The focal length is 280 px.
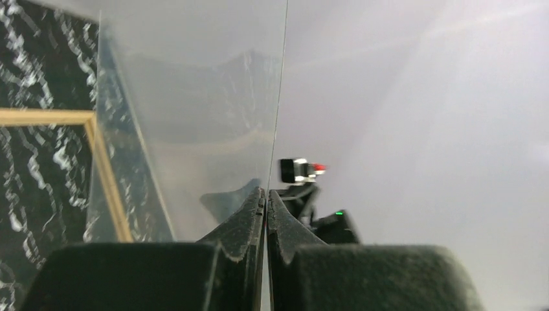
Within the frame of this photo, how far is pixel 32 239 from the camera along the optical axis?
1.368ft

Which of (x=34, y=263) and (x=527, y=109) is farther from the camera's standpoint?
(x=527, y=109)

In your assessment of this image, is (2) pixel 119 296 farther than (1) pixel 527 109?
No

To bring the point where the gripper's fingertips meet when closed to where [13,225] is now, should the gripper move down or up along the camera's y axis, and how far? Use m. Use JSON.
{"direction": "down", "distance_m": 0.078}

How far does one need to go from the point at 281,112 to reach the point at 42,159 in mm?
499

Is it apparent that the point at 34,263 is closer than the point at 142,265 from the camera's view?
No

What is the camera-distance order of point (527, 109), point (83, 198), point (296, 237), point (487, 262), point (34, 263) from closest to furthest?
1. point (296, 237)
2. point (34, 263)
3. point (83, 198)
4. point (527, 109)
5. point (487, 262)

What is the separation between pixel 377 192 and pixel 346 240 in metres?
0.32

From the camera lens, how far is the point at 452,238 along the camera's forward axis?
65.5 cm

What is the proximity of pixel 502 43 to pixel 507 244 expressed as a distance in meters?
0.44

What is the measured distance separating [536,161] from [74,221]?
0.93m

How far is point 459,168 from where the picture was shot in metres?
0.63

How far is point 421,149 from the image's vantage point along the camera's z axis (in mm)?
643

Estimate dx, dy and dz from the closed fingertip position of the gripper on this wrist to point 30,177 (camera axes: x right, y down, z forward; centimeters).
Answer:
(-37.2, 1.3, 28.3)

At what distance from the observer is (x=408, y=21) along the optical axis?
0.60 meters

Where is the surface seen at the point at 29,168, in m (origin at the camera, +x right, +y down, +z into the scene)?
(-0.378, 0.017, 0.435)

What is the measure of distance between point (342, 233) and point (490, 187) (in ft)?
1.42

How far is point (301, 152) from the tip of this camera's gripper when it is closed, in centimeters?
58.2

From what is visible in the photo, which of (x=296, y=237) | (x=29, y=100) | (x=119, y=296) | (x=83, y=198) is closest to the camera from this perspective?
(x=119, y=296)

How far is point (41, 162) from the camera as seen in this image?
45.4 centimetres

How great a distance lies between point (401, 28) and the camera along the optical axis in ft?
2.00

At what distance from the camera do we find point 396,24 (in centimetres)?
61.1

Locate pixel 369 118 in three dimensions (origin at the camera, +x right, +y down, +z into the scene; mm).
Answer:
(238, -94, 666)

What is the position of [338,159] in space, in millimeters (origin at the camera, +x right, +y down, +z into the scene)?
(173, 4, 704)

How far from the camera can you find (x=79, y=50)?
1.916 feet

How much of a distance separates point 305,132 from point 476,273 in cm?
52.6

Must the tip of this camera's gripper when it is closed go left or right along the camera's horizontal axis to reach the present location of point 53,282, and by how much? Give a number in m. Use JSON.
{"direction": "left", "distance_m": 0.022}
